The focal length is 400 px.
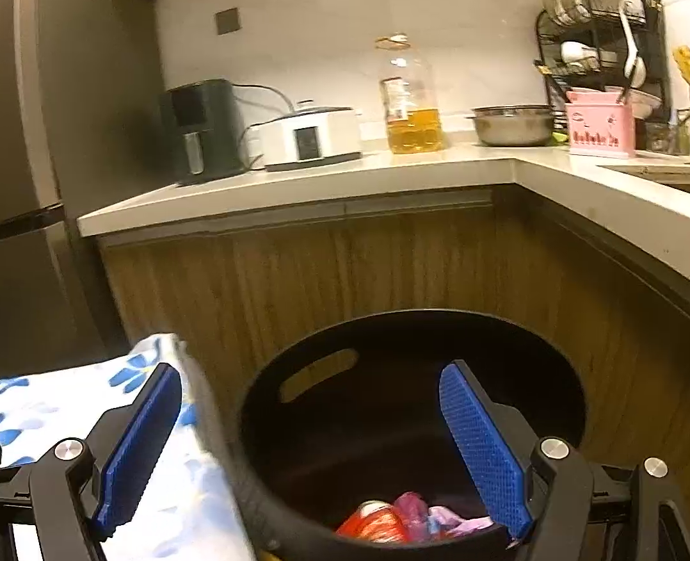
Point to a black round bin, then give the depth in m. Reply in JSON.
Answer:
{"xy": [395, 490], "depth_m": 0.375}

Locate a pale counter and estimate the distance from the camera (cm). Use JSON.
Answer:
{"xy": [312, 183], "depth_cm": 74.3}

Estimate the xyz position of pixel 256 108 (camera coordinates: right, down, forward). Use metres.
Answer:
(-0.288, -0.578, 1.220)

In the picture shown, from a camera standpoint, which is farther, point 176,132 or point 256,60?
point 256,60

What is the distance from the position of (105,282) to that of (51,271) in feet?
0.573

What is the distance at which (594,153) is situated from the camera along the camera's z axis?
26.34 inches

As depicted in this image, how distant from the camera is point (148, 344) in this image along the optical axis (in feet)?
1.693

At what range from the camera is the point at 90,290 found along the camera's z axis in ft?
2.746

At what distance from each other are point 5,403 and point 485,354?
55.5 centimetres

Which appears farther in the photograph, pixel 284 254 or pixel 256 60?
pixel 256 60

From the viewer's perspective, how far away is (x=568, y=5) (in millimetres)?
767

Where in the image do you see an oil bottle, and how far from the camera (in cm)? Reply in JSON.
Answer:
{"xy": [408, 106], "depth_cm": 98.3}

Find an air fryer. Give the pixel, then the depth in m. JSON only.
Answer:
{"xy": [203, 132], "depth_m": 1.026}

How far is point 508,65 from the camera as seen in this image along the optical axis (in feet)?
3.623

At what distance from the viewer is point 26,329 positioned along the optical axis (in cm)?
81.1

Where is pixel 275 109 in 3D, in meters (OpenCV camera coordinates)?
(-0.223, -0.567, 1.216)

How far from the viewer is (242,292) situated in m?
0.852

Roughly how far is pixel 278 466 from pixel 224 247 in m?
0.614

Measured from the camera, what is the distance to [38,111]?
0.640 meters

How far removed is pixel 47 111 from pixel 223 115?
53.0cm

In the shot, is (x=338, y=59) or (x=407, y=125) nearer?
(x=407, y=125)
